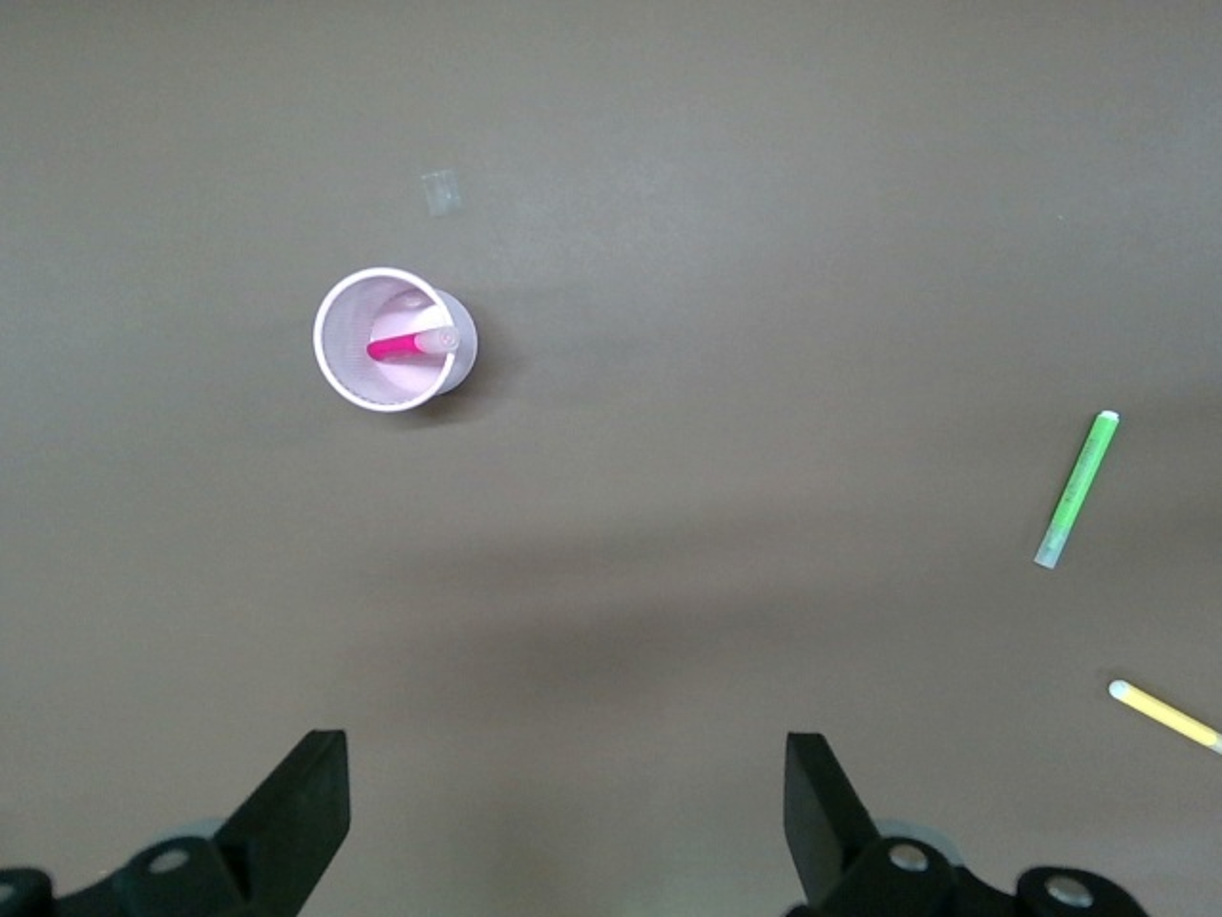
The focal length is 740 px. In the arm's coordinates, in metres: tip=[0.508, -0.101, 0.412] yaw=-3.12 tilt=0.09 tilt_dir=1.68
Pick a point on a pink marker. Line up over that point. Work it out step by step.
Pink marker: at (434, 342)
Spot straight below the gripper: (599, 453)
Offset right in the picture: about -0.101 m
Offset up in the picture: about 0.087 m
Picture right, in the arm's axes = (cos(yaw), sin(yaw)) = (cos(-3.12), sin(-3.12)) = (-1.000, -0.022)
Picture up, in the arm's axes = (-sin(yaw), cos(yaw)) = (0.022, -1.000)
Move = offset right * picture right + offset up * picture up = -0.101 * (-1.000, -0.022) + 0.087 * (0.022, -1.000) = (0.103, -0.085) m
Goal = tip + move = (0.508, -0.101) + (0.103, -0.085) = (0.611, -0.186) m
Length of the move = sqrt(0.103^2 + (-0.085)^2) = 0.134 m
Lined up already (within 0.02 m)? 0.134 >= 0.02, so no
